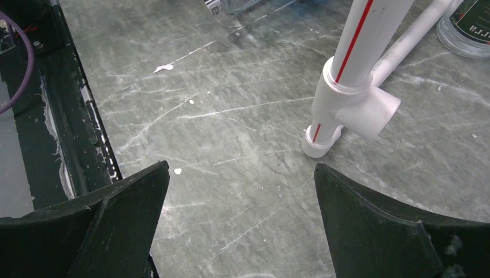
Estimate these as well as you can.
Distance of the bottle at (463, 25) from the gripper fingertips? ~38.9 centimeters.
